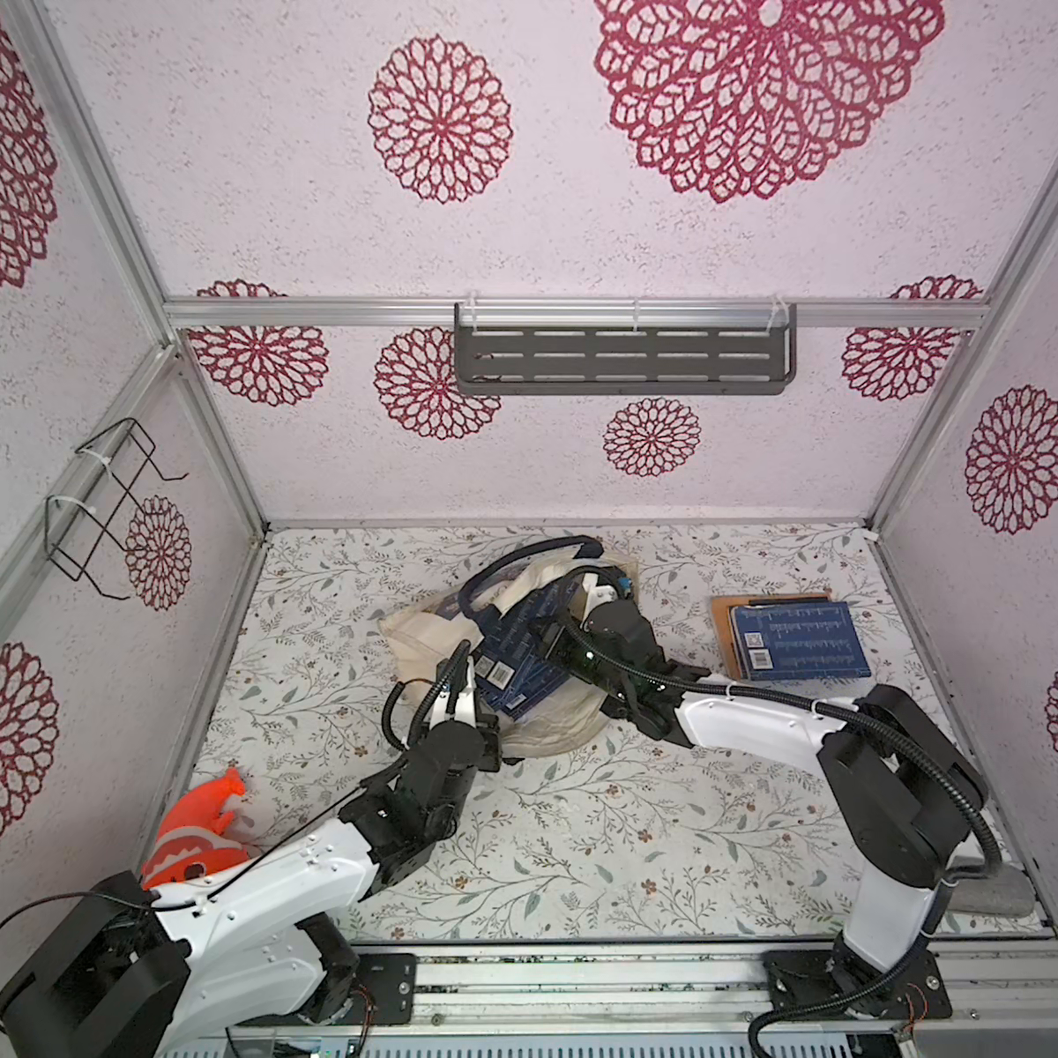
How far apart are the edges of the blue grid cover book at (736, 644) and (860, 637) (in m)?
0.193
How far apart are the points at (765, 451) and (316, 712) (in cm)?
87.5
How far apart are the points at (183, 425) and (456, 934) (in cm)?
86.0
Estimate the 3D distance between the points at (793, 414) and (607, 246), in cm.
43.6
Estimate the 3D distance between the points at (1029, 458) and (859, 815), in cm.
69.4
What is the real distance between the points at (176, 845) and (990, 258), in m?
1.311
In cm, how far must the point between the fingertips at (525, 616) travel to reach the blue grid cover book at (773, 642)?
41.4
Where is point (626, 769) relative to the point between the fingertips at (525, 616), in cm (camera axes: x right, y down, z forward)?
14.2, 21.9, 4.9
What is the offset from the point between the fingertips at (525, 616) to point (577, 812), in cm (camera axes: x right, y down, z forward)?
7.0, 26.5, 0.4
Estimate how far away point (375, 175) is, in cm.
82.2
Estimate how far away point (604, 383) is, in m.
0.954
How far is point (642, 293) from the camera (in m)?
0.944
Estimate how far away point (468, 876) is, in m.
0.838
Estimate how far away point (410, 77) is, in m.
0.748
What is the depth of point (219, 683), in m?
1.036
